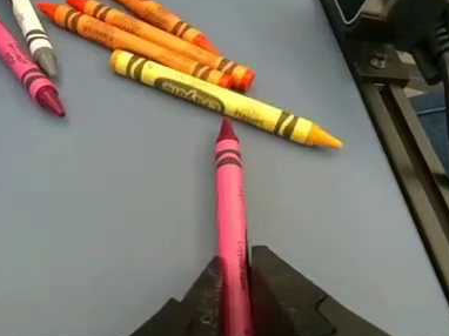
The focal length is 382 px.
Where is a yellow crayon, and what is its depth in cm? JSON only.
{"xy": [223, 99], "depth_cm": 13.9}
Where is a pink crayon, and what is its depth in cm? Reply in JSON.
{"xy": [229, 238], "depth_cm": 10.4}
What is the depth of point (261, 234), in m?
0.119
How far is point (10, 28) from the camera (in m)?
0.156
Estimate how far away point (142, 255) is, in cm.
11.1
